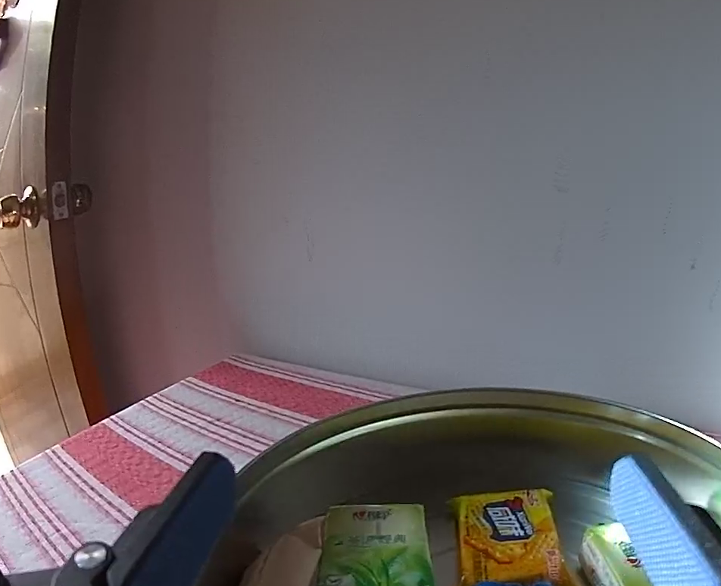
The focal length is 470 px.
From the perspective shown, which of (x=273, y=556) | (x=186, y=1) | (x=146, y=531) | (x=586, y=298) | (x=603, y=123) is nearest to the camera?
(x=146, y=531)

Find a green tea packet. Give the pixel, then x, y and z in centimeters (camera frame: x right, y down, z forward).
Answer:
(377, 555), at (0.5, 11.7, 18.4)

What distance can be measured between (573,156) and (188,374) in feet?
1.905

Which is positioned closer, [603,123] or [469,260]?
[603,123]

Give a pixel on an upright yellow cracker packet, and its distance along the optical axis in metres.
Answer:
(508, 536), 0.198 metres

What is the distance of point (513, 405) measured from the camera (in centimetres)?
26.9

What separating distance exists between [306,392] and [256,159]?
10.18 inches

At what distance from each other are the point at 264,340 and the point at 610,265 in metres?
0.391

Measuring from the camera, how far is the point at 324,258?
18.79 inches

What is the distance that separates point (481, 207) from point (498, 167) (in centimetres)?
3.7

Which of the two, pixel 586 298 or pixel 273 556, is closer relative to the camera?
pixel 273 556

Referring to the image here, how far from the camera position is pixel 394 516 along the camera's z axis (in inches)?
8.32

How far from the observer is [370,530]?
202mm

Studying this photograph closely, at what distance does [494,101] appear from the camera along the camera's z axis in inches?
13.97

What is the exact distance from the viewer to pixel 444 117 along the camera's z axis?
381 millimetres

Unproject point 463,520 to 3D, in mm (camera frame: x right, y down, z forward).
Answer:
(52, 119, 218)

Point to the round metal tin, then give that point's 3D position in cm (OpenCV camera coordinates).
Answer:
(512,415), at (9.3, 7.5, 26.9)

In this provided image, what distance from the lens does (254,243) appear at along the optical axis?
525mm

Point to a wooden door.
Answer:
[20,263]

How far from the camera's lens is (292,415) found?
395 millimetres

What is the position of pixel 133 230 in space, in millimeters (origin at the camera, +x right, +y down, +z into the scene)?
(-351, -99, 651)
